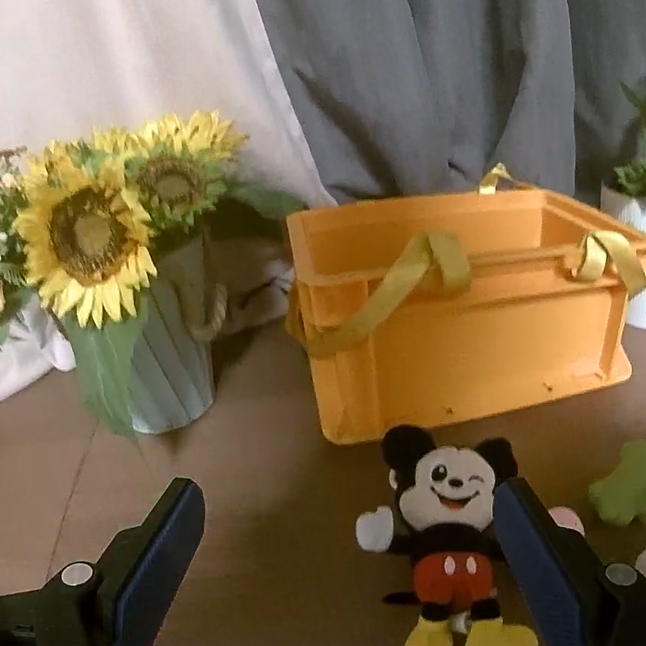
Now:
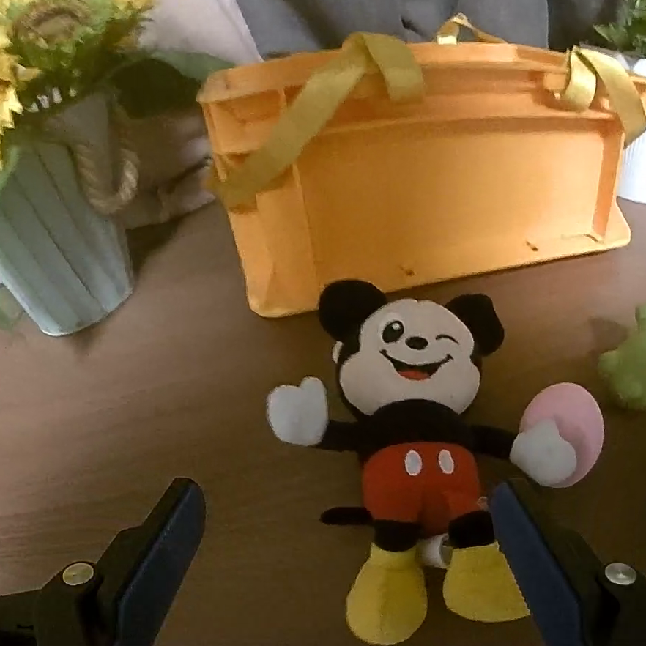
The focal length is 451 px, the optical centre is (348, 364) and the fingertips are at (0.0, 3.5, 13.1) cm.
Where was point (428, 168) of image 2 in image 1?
[470, 334]
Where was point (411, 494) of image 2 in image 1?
[446, 585]
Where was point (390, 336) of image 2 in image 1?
[437, 476]
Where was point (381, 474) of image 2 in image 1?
[426, 571]
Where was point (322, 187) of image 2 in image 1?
[388, 347]
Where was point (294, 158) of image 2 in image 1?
[370, 331]
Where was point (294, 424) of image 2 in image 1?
[371, 538]
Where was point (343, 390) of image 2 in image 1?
[402, 512]
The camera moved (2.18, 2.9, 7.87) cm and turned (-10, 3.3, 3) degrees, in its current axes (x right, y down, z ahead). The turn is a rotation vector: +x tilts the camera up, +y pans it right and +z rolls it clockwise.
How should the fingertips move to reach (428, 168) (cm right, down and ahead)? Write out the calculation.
In image 1: (470, 334)
Lens distortion: too large to triangulate
Estimated depth ≈ 23.3 cm
Right of the camera ≈ 4.5 cm
Down from the camera ≈ -11.0 cm
From the fingertips = (right, down, depth) - fingertips = (4.5, -11.0, 23.3) - (0.0, 3.5, 13.1) = (4.5, -14.5, 10.2) cm
Is that point where the fingertips would close? no
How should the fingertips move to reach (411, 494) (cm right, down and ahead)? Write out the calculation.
In image 1: (446, 585)
Lens distortion: too large to triangulate
Estimated depth ≈ 14.5 cm
Right of the camera = (x - centre x) * depth / focal length = (411 - 348) * 14.5 / 451 = 2.0 cm
Down from the camera = (y - centre y) * depth / focal length = (494 - 364) * 14.5 / 451 = 4.2 cm
From the fingertips = (right, down, depth) - fingertips = (2.0, 4.2, 14.5) - (0.0, 3.5, 13.1) = (2.0, 0.7, 1.4) cm
Is that point where the fingertips would close? maybe
